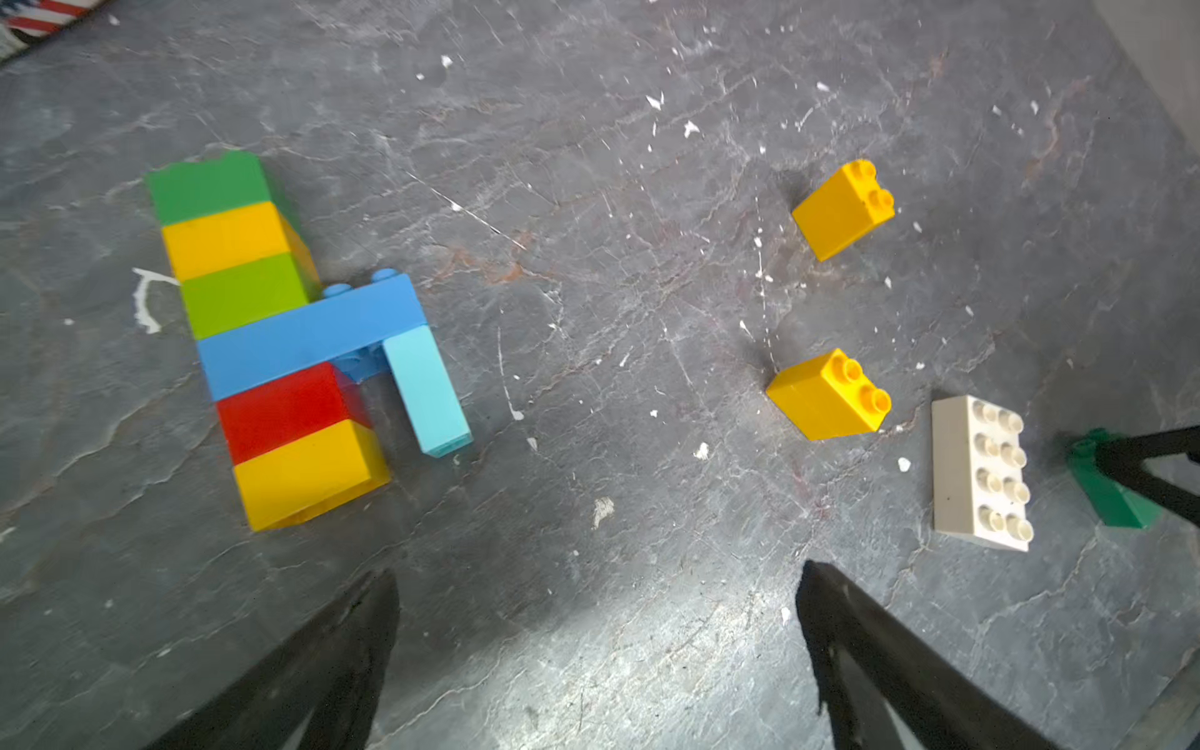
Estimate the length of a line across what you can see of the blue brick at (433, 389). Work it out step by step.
Physical size ≈ 1.5 cm
Edge pixels: (404, 401), (450, 383)
Apparent size = √((450 - 404)² + (401 - 383)²) = 49 px
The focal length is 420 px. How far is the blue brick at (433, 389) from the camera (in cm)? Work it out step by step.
Distance from the camera = focal length × physical size / apparent size = 420 × 1.5 / 49 = 12.9 cm
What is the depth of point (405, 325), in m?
0.14
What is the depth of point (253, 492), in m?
0.12
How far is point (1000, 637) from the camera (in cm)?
19.9
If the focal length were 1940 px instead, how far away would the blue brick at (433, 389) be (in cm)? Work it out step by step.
Distance from the camera = focal length × physical size / apparent size = 1940 × 1.5 / 49 = 59.4 cm
